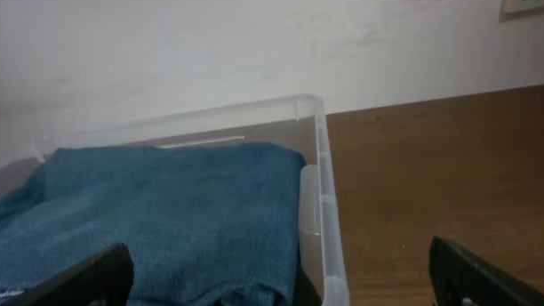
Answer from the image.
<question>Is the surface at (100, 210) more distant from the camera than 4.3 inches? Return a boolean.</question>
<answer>true</answer>
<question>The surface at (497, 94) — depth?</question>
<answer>The surface at (497, 94) appears at a camera distance of 21.5 inches.</answer>
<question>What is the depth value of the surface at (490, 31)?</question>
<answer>The camera sees the surface at (490, 31) at a depth of 19.7 inches.</answer>
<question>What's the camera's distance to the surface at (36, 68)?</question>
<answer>The surface at (36, 68) is at a depth of 24.6 inches.</answer>
